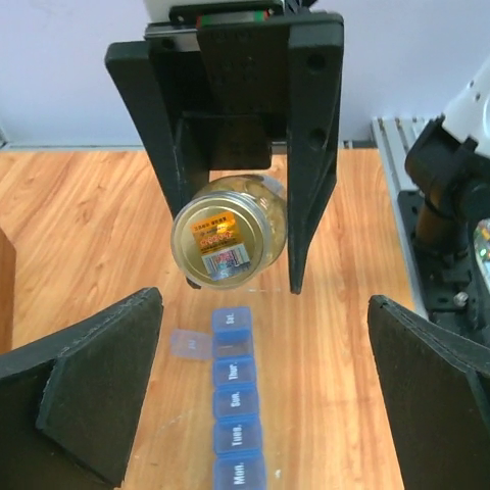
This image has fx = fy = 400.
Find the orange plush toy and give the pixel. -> No orange plush toy visible
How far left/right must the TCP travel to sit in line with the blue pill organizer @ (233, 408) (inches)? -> 0.9 to the left
